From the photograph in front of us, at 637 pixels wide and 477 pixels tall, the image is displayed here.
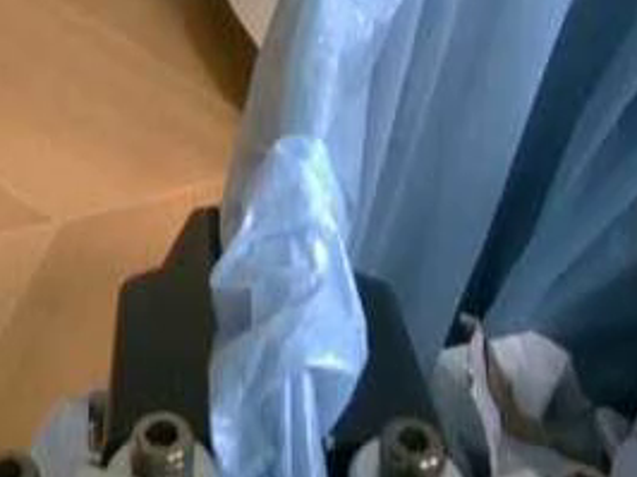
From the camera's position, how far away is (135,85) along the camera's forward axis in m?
0.585

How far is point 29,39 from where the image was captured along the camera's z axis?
572 mm

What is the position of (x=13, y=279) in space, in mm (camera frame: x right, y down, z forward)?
(-198, 20, 480)

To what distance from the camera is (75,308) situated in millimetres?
487

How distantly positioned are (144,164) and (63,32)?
11.4 centimetres

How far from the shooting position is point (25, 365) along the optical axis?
18.04 inches

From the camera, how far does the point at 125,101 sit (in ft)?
1.883

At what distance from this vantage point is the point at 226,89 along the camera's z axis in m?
0.611

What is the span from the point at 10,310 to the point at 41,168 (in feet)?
0.292

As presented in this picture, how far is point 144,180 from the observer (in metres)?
0.547

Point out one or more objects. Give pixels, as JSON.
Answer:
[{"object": "folded-over blue bag", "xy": [290, 377]}]

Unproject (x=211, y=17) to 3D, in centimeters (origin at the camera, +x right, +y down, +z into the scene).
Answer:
(-9.0, -13.7, 64.3)

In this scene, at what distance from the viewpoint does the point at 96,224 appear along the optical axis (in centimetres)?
51.8
